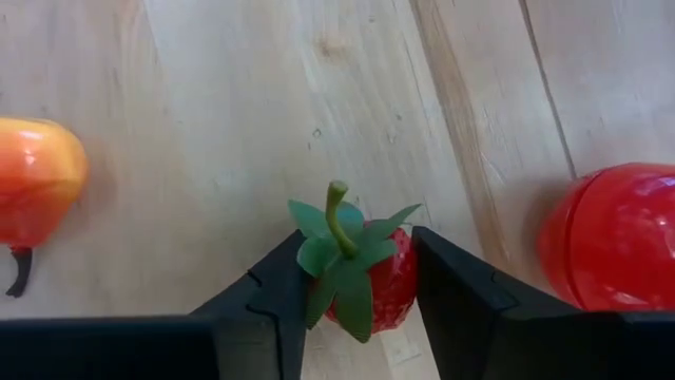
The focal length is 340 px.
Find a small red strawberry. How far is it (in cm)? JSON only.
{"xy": [357, 254], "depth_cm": 8.8}
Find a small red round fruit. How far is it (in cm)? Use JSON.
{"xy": [605, 243], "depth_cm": 9.3}
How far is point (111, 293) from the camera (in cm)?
10.1
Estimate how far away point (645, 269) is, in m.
0.09
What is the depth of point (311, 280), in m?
0.09
